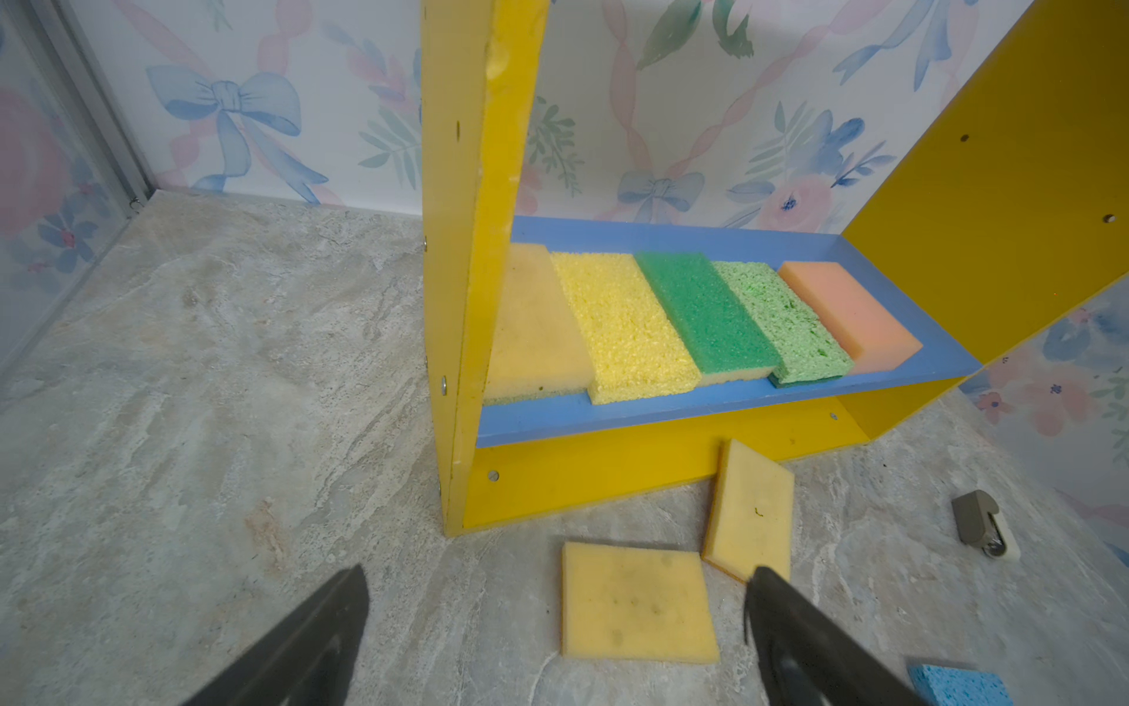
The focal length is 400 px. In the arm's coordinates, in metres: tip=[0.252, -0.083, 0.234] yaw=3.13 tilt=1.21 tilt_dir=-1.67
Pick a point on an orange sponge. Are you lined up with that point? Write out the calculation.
Orange sponge: pixel (864, 327)
Spot straight below the gripper: (471, 692)
Offset right in the image ~ 0.266 m
Offset up in the image ~ 0.202 m
Image right, in the arm's axes = (cos(yaw), sin(yaw)) = (cos(3.13), sin(3.13)) = (-1.000, 0.012)
Image up, in the arm's axes = (-sin(yaw), cos(yaw)) = (-0.012, -1.000)
Move = offset right * image right + offset up * image up = 0.266 * (-1.000, 0.012) + 0.202 * (-0.012, -1.000) = (-0.268, -0.199) m
New position = tip + move = (0.252, -0.083) + (-0.268, -0.199) = (-0.016, -0.282) m
Distance to move = sqrt((-0.268)**2 + (-0.199)**2) = 0.334 m
Lined up (within 0.02 m)? 0.334 >= 0.02, so no
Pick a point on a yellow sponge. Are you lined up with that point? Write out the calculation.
Yellow sponge: pixel (641, 359)
Spot straight below the gripper: (471, 692)
Offset right in the image ~ 0.074 m
Offset up in the image ~ 0.145 m
Image right, in the arm's axes = (cos(yaw), sin(yaw)) = (cos(3.13), sin(3.13)) = (-1.000, 0.012)
Image up, in the arm's axes = (-sin(yaw), cos(yaw)) = (-0.012, -1.000)
Move = offset right * image right + offset up * image up = 0.074 * (-1.000, 0.012) + 0.145 * (-0.012, -1.000) = (-0.076, -0.144) m
New position = tip + move = (0.252, -0.083) + (-0.076, -0.144) = (0.176, -0.227) m
Distance to move = sqrt((-0.076)**2 + (-0.144)**2) = 0.163 m
Lined up (within 0.02 m)? 0.163 >= 0.02, so no
